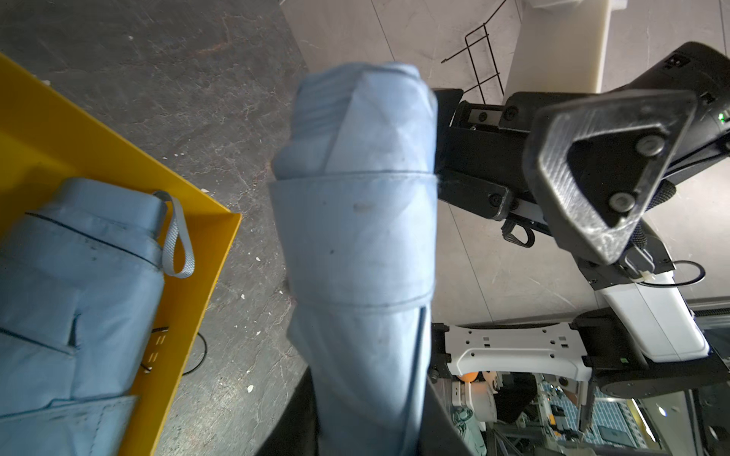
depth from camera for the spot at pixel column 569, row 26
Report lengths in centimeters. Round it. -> 14 centimeters
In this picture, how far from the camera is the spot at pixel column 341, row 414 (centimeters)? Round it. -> 6 centimeters
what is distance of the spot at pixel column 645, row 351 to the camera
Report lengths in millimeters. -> 304 millimeters
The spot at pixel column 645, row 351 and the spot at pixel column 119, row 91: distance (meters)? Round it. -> 0.65 meters
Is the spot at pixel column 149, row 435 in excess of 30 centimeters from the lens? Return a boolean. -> False
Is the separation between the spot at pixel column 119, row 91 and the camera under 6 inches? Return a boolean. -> False
